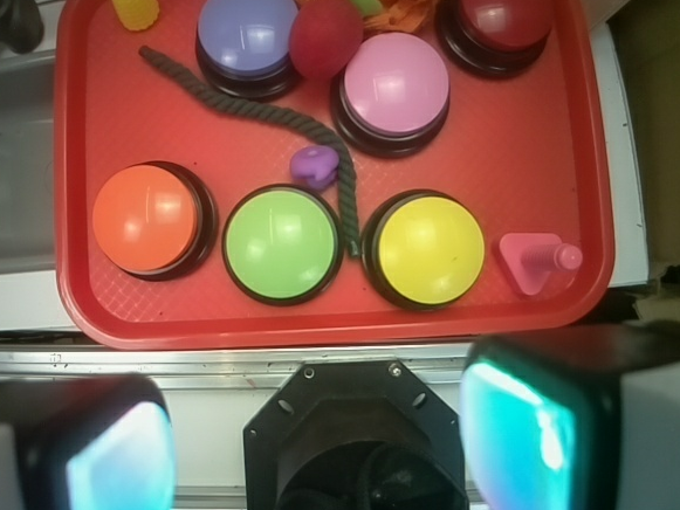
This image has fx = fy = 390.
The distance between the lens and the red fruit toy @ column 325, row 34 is 228 millimeters.
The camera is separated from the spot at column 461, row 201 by 295 millimeters.
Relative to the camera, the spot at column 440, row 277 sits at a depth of 260 millimeters.
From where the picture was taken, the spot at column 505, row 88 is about 302 millimeters away.
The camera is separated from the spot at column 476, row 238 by 261 millimeters.
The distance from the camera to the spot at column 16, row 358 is 280 millimeters.
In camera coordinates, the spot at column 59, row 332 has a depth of 290 millimeters.
